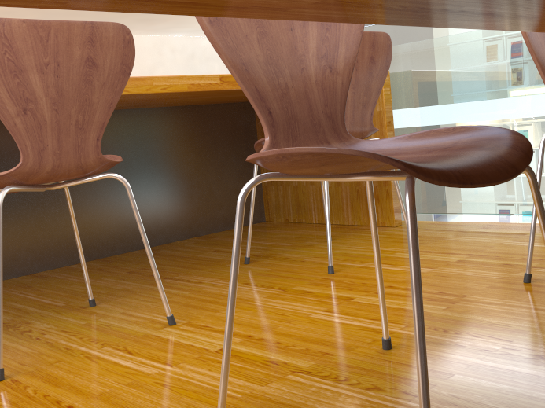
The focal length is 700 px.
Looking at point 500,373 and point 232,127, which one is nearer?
point 500,373

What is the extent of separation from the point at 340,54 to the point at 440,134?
21 cm

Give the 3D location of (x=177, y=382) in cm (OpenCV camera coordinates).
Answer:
(-17, 32, 124)

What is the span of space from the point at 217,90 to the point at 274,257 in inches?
23.6

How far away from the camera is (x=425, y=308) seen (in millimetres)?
1560

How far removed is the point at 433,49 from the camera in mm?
2641

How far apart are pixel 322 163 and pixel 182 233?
2.09 meters

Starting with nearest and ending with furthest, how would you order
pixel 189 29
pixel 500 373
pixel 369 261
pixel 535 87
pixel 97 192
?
1. pixel 500 373
2. pixel 369 261
3. pixel 535 87
4. pixel 97 192
5. pixel 189 29

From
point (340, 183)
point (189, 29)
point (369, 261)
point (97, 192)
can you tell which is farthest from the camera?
point (189, 29)

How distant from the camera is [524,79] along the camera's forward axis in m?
2.44

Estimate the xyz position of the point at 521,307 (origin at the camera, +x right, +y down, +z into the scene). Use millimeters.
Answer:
(526, 219, 1499)

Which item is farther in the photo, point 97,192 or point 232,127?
point 232,127

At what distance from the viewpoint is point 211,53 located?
541 inches

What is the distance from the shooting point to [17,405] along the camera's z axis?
120 centimetres

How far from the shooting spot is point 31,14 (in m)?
10.2

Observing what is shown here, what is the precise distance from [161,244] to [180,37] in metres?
11.0

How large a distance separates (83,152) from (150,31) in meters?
11.4

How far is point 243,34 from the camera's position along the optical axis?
1028 mm

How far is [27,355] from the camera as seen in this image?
148 centimetres

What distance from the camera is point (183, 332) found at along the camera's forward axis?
1550 mm

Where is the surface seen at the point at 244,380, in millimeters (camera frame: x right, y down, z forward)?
(-48, 306, 1220)

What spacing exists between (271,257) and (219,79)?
2.05 feet

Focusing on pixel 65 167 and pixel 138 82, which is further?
pixel 138 82
